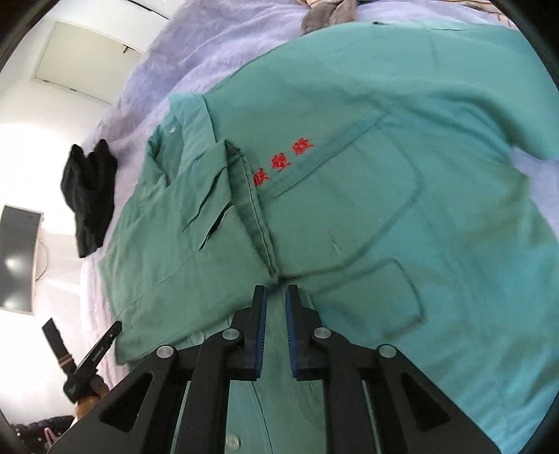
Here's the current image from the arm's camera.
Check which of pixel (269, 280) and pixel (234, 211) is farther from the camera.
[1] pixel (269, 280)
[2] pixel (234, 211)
2
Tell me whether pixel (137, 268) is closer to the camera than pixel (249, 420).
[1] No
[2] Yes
1
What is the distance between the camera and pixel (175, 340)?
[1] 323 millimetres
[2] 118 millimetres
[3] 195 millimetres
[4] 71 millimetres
3
